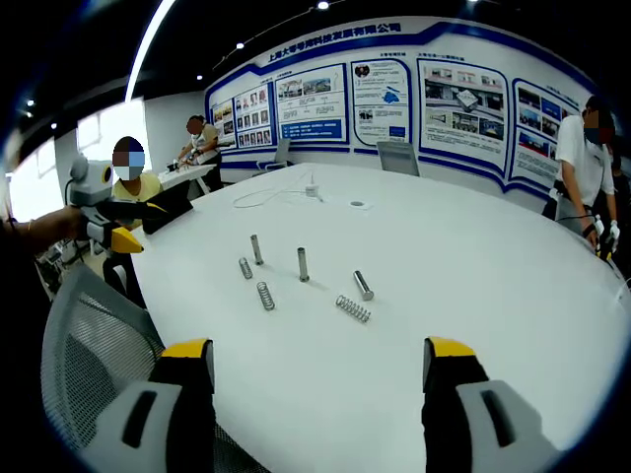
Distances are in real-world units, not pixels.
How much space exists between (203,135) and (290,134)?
48.79 inches

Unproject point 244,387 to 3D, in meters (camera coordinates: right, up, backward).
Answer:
(-0.083, -0.158, -0.177)

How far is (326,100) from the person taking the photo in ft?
6.939

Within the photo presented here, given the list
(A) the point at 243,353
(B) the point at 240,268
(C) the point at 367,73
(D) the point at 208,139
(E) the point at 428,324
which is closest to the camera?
(A) the point at 243,353

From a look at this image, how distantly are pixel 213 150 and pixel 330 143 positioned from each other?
155.1 centimetres

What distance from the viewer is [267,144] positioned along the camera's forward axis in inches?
119.31

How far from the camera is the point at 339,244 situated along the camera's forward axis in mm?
426

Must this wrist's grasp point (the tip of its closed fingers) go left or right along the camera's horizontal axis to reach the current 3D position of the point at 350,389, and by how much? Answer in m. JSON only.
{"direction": "right", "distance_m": 0.029}

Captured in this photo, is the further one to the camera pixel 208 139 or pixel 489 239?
pixel 208 139

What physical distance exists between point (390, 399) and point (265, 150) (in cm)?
356.2

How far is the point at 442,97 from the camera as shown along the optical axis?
1.379m

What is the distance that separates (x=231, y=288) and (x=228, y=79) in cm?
443.8

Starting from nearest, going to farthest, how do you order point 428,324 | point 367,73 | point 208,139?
point 428,324, point 367,73, point 208,139

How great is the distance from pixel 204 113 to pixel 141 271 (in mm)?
5159

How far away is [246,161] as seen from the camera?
3.524 meters

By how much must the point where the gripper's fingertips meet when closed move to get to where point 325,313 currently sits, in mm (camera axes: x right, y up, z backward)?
(5, -34, -147)

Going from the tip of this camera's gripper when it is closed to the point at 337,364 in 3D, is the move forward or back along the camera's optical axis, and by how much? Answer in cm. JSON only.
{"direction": "forward", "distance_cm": 8.0}

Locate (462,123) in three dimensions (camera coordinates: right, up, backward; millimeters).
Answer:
(1393, 1172, -1397)

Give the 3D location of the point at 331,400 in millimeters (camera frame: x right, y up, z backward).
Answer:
(13, -159, -167)

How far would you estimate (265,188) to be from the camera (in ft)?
2.763

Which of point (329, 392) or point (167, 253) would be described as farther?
point (167, 253)

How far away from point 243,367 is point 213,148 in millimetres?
2771

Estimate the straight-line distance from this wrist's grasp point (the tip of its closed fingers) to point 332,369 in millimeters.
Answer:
108

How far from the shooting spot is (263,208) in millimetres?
631

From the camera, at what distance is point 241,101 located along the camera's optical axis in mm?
2882

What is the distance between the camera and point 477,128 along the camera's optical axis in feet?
4.345

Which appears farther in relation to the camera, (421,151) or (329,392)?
(421,151)
